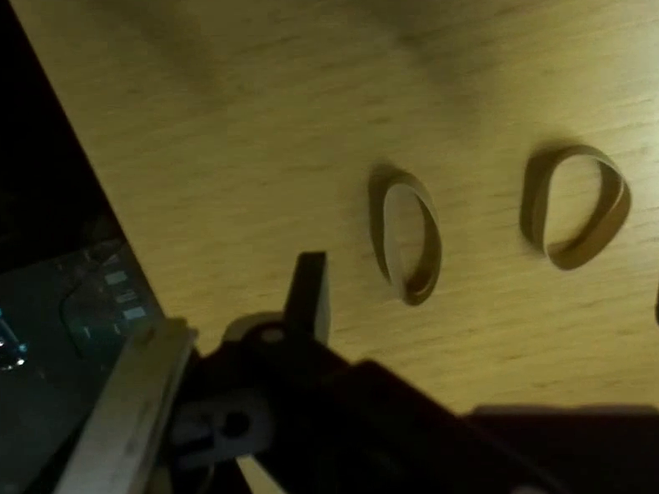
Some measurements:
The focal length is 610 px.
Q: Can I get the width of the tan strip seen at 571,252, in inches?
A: 1.8
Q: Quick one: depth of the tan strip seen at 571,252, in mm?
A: 254
